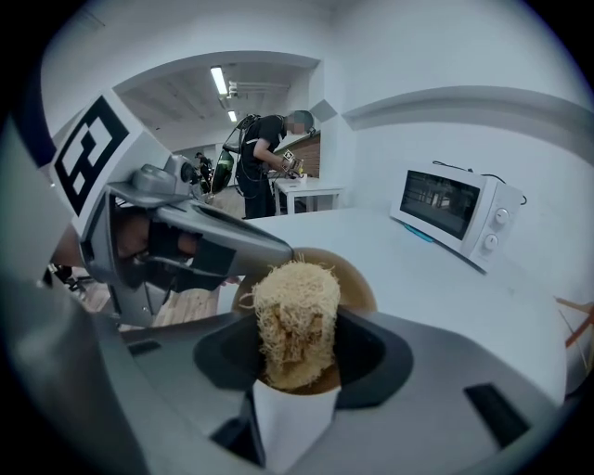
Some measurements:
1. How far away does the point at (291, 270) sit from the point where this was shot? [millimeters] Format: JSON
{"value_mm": 95}
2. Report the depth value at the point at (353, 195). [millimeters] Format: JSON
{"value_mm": 1418}
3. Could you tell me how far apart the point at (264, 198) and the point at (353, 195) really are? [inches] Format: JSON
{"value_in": 36.3}
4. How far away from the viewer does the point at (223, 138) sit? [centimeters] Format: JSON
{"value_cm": 401.6}
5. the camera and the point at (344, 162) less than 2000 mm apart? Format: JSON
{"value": true}
